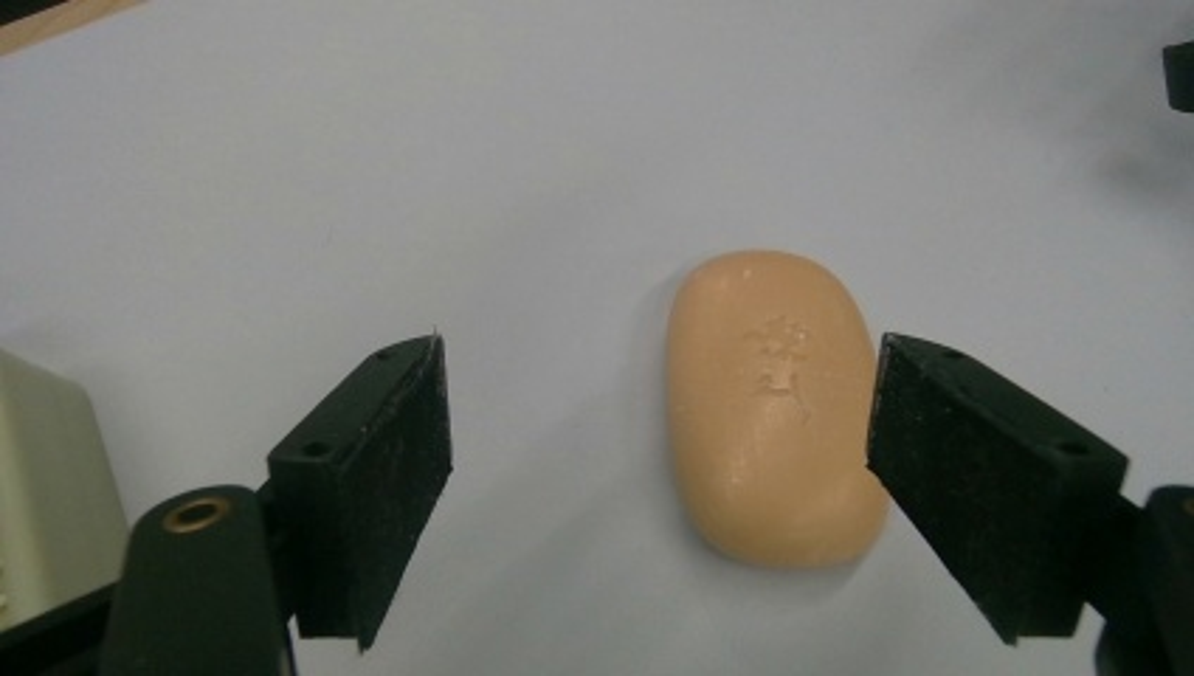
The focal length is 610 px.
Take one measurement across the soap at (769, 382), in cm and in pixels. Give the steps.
True span ≈ 8.8 cm
Edges: (757, 252), (787, 566)
Span in pixels = √((787 - 757)² + (566 - 252)²) = 315 px
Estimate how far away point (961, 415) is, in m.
0.08
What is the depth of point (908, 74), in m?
0.26
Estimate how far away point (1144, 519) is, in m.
0.06
